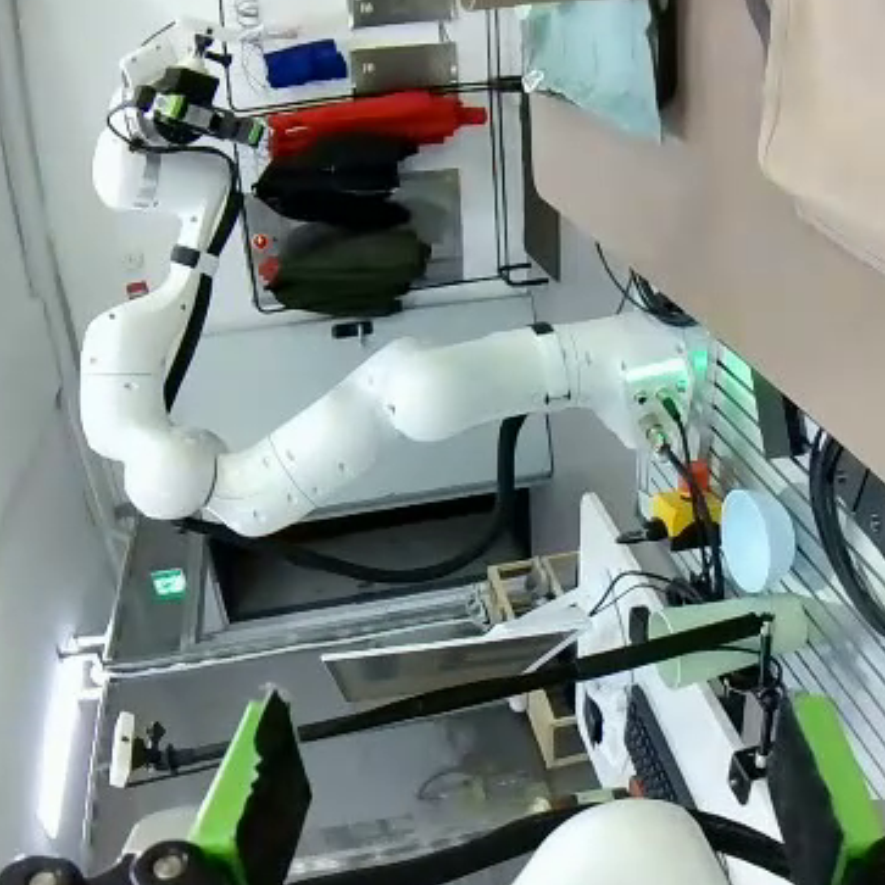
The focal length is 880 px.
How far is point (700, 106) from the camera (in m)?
0.649
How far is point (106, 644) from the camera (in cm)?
385.0
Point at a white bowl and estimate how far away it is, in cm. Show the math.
Location: (759, 527)
Edges: (759, 491), (759, 591)
Span in pixels = 591 − 491 = 100 px
True span ≈ 10.4 cm
Depth = focal length × true span / span in pixels = 880 × 10.4 / 100 = 91.5 cm
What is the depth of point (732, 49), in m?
0.578
